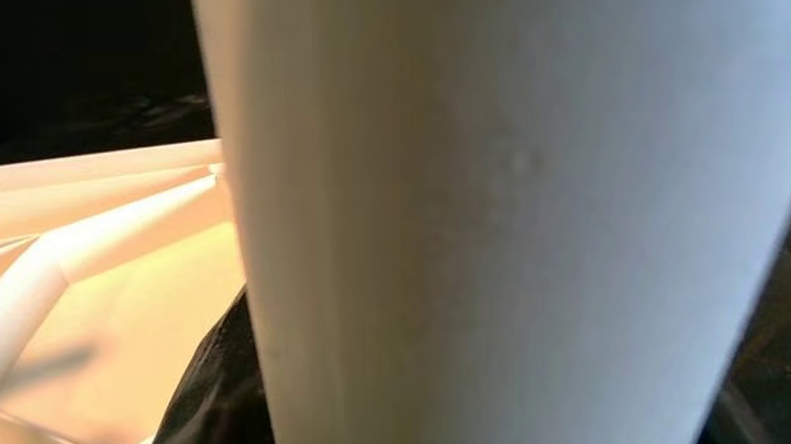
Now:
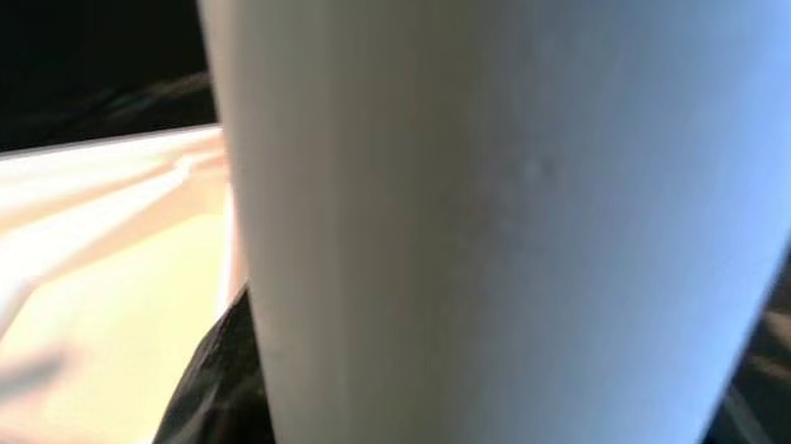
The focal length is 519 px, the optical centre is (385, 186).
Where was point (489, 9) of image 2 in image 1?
out of view
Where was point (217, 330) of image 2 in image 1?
on the gripper
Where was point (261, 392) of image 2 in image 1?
on the gripper
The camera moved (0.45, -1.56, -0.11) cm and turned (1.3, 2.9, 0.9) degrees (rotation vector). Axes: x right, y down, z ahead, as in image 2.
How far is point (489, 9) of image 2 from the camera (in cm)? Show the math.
In image 1: out of view, so can't triangulate
Estimated depth: about 4.0 cm
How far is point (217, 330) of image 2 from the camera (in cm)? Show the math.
In image 1: it moves with the camera, so can't triangulate
Estimated depth: about 7.0 cm
